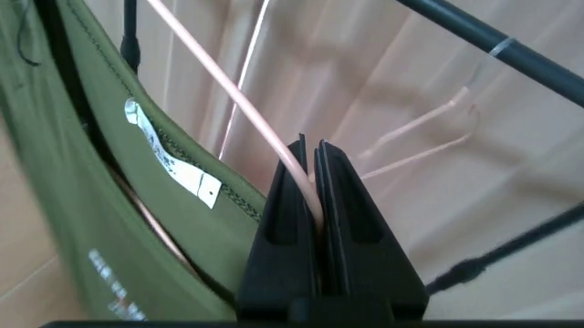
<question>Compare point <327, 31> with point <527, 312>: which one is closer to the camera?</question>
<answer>Point <327, 31>.</answer>
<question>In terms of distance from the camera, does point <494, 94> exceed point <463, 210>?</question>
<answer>No.</answer>
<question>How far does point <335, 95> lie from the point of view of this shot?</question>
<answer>Approx. 0.661 meters.</answer>
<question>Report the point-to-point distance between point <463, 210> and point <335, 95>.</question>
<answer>Approx. 0.433 meters.</answer>
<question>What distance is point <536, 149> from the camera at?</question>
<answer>Approx. 0.579 meters.</answer>
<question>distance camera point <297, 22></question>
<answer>Approx. 0.588 meters.</answer>
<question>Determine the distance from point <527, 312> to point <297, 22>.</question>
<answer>Approx. 1.071 meters.</answer>
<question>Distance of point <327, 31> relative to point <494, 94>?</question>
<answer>Approx. 0.333 meters.</answer>
